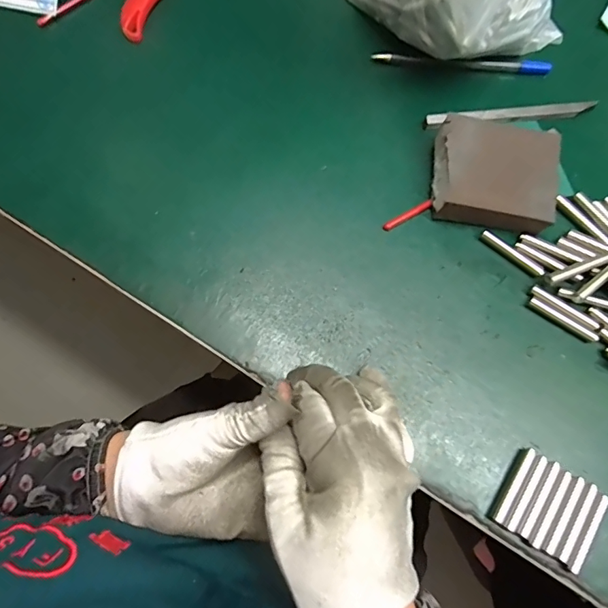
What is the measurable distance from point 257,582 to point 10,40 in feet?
1.48

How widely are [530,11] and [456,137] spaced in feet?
0.38

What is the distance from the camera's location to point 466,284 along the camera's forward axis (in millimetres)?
302

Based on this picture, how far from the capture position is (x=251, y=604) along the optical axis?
0.743ft

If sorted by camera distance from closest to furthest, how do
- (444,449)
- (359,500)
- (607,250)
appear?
1. (359,500)
2. (444,449)
3. (607,250)

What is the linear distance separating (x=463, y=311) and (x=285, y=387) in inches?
5.77

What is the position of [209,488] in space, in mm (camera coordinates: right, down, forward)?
(-53, 103, 243)

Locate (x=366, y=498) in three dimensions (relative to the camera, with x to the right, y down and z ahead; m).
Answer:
(0.029, 0.091, 0.202)

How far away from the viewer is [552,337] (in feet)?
0.95

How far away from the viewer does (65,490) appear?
226 mm

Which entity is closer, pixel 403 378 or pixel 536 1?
pixel 403 378

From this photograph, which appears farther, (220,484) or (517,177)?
(517,177)

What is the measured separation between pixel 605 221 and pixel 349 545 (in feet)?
0.92

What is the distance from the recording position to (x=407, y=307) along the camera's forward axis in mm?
298

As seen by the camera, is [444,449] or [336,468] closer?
[336,468]

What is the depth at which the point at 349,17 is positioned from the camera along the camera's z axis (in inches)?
14.86

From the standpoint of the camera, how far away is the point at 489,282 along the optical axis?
0.30 metres

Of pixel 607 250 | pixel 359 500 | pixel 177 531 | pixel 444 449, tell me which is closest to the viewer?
pixel 359 500

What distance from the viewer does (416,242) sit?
1.021ft

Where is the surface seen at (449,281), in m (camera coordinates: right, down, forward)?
(0.101, -0.016, 0.303)

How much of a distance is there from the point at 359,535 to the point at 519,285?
0.20 metres

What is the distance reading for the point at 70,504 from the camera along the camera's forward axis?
8.98 inches

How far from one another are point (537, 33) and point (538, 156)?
5.28 inches
